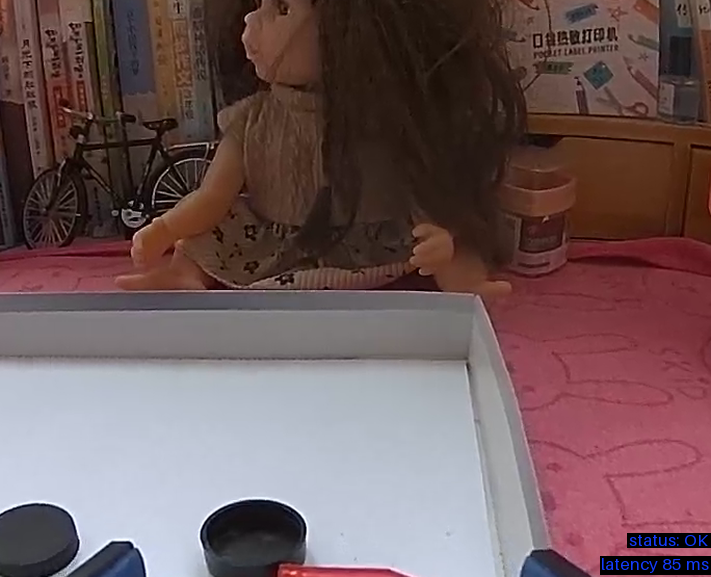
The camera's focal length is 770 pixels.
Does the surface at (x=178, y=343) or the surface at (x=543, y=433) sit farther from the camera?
surface at (x=178, y=343)

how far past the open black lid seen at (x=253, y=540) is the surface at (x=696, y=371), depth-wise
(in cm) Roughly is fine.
12

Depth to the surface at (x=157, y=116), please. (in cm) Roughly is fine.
55

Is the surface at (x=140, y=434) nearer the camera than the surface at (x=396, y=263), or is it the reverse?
surface at (x=140, y=434)

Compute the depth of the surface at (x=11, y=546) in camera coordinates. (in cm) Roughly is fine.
23

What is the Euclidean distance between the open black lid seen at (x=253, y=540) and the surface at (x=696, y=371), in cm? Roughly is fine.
24

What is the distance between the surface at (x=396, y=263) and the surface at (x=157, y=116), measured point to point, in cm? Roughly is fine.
23

